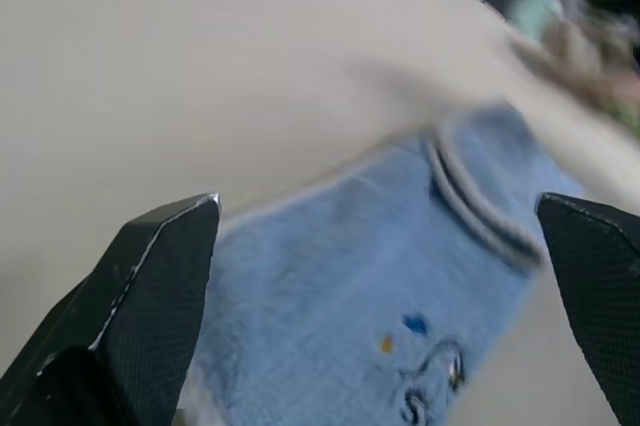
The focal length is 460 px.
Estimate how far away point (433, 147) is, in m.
0.282
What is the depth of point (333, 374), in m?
0.159
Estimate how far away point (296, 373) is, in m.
0.153
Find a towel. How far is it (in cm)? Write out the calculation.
Pixel: (361, 295)
Edge pixels: (325, 185), (441, 425)
Apparent size = √((441 − 325)² + (425 − 185)²) = 267 px
True size ≈ 12.1 cm
Distance from the camera = focal length × true size ÷ apparent size = 460 × 12.1 ÷ 267 = 20.8 cm
